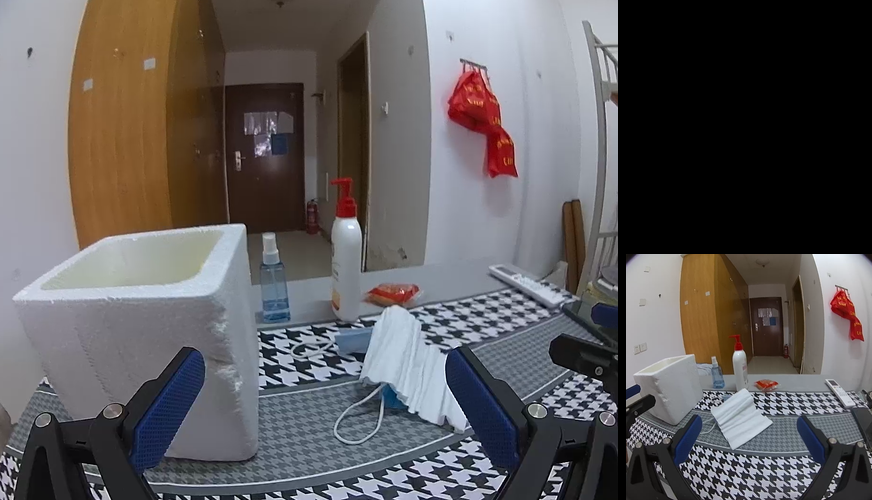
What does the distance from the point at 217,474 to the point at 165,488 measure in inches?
1.96

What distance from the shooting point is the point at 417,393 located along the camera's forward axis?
0.253 m

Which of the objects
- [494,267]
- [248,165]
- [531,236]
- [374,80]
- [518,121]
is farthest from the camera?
[248,165]

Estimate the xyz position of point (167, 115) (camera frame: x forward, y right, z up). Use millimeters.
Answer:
(1158, -672, 642)

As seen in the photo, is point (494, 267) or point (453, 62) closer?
point (494, 267)

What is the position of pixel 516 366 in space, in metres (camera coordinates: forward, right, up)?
(0.269, 0.252, -0.141)

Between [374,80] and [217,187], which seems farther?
[217,187]

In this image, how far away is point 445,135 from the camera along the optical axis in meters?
1.283

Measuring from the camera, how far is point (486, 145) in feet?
4.377

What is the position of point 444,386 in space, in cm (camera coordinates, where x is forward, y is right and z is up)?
(25.9, 14.2, -14.4)

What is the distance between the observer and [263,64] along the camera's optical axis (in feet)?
10.782

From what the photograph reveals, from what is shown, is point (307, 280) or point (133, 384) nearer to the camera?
point (133, 384)

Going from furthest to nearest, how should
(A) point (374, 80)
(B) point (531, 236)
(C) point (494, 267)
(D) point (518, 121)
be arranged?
(A) point (374, 80) → (B) point (531, 236) → (D) point (518, 121) → (C) point (494, 267)

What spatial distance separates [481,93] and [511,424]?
159.1 centimetres

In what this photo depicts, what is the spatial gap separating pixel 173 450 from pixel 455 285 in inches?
20.31

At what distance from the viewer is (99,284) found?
245 millimetres

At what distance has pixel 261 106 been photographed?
11.332 feet

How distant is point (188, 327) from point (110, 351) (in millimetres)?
64

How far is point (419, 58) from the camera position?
123.2cm

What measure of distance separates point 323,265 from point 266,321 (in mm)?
2295

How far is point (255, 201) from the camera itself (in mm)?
3792

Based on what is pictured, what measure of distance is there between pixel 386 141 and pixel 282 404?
1.837 meters

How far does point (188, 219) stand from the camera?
1616 millimetres
